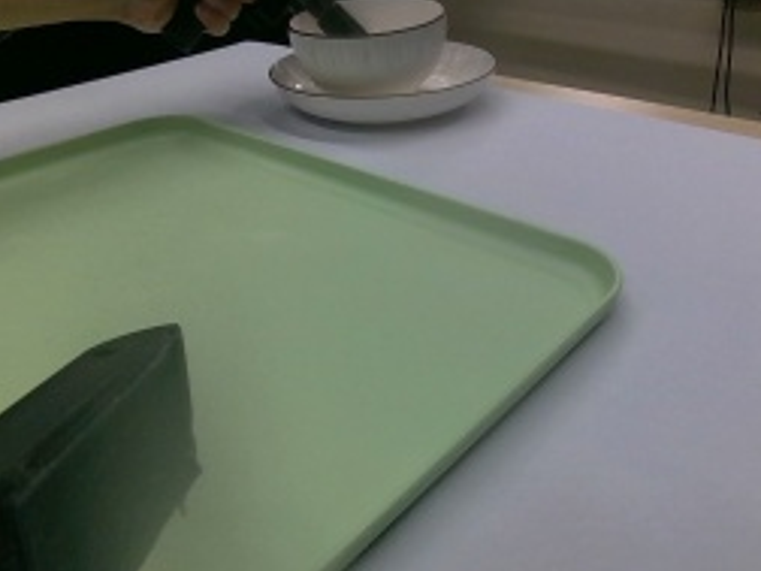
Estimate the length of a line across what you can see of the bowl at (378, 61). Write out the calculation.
Real span ≈ 11.2 cm
Edge pixels: (294, 50), (445, 39)
Span in pixels = √((445 - 294)² + (50 - 39)²) = 151 px
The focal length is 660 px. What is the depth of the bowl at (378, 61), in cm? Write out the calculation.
Depth = focal length · real span / span in pixels = 660 · 11.2 / 151 = 49.0 cm
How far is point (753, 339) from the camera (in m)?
0.26
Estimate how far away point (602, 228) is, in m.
0.35
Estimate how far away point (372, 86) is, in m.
0.48
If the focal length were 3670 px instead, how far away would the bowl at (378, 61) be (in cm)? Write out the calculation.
Depth = focal length · real span / span in pixels = 3670 · 11.2 / 151 = 272.2 cm
